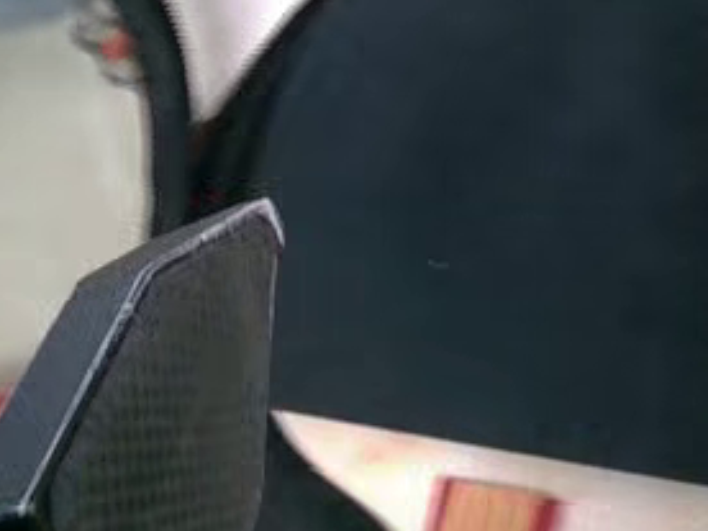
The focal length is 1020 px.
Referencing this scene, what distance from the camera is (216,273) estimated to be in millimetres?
93

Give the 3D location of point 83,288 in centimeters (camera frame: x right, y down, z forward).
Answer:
(-2.0, 0.1, 8.3)

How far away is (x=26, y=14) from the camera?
278mm

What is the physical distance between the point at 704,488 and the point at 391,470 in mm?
59

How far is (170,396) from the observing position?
8.1 cm

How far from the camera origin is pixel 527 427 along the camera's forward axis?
193mm

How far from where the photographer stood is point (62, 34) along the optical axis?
0.273 metres

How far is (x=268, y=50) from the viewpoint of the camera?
257mm

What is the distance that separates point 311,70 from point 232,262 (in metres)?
0.149

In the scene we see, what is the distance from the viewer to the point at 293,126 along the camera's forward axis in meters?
0.235

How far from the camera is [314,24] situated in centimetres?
24.6

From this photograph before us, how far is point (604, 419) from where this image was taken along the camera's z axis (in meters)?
0.190

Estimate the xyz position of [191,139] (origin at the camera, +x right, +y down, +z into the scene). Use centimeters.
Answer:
(-3.9, -3.1, 25.1)

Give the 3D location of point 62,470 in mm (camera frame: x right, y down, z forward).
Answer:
(-18, 12, 68)
